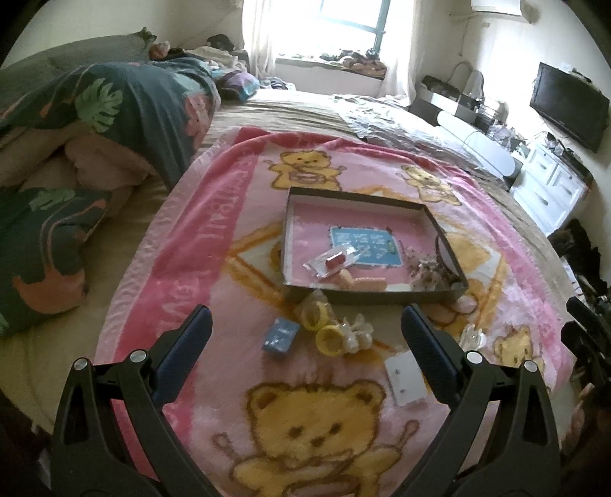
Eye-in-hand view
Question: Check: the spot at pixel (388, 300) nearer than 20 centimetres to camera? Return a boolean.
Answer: False

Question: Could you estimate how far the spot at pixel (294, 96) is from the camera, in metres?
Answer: The spot at pixel (294, 96) sits about 1.291 metres away.

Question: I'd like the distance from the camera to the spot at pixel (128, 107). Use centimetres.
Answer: Depth: 25.5 centimetres.

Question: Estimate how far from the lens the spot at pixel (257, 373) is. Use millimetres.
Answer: Roughly 231 millimetres.

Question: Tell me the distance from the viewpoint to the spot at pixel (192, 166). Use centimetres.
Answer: The depth is 45.4 centimetres.

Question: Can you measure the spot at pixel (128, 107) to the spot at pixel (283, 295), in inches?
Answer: Straight line: 15.5 inches.

